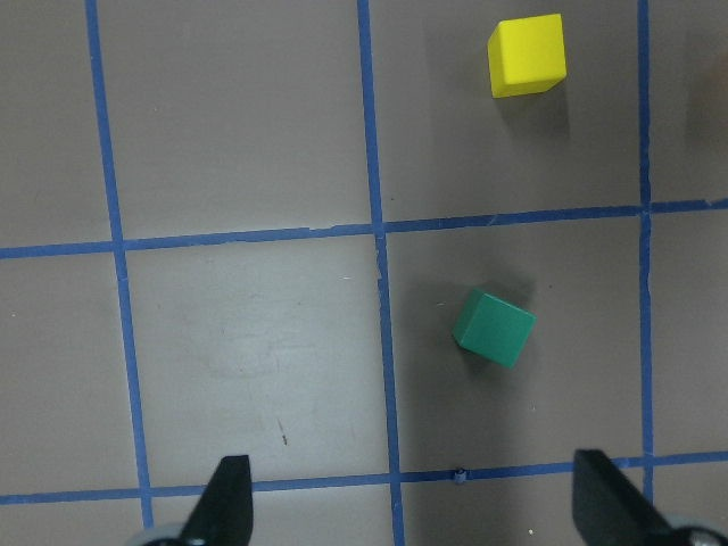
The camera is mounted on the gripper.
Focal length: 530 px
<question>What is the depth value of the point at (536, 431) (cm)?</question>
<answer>50.3 cm.</answer>
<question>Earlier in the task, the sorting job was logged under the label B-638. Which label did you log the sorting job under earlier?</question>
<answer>The sorting job was logged under the label B-638.</answer>
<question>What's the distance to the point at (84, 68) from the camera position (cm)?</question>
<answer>About 45.2 cm.</answer>
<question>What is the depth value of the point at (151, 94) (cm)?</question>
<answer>The point at (151, 94) sits about 45.6 cm away.</answer>
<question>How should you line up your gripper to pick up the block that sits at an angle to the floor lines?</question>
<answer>Rotate the gripper so its fingers close squarely on two opposite faces of the block.</answer>
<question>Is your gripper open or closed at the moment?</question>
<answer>It is open.</answer>
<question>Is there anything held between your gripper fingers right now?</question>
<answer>No, nothing is held.</answer>
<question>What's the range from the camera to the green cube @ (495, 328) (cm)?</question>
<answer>Looks like 43.9 cm.</answer>
